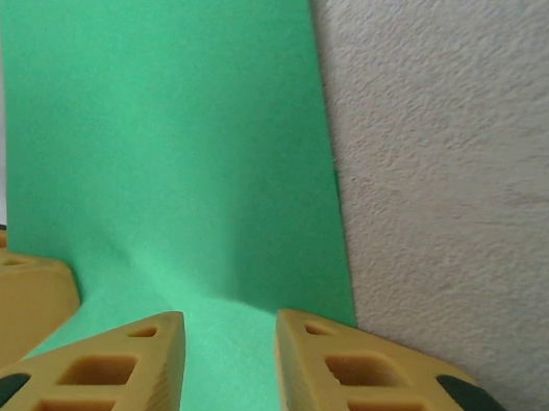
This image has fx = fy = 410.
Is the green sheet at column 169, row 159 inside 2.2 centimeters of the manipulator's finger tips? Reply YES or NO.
NO

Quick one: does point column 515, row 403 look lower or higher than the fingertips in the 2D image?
lower

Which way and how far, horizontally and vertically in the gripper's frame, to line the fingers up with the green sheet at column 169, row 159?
left: 1.6 centimeters, then up: 3.2 centimeters

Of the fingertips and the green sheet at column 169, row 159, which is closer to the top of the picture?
the green sheet at column 169, row 159

